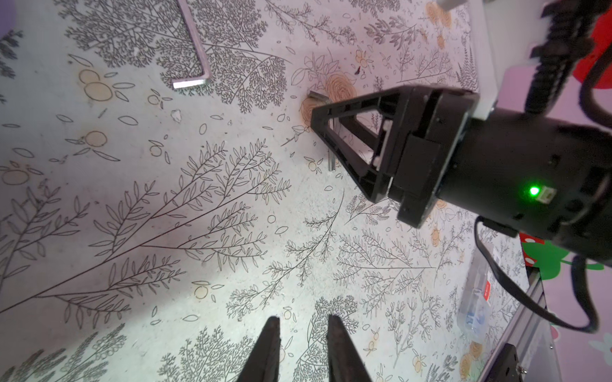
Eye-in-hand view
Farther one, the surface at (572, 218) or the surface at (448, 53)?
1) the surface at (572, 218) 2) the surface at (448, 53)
2)
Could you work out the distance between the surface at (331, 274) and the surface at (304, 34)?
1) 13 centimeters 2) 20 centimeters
2)
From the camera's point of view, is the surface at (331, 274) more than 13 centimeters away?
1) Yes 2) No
1)
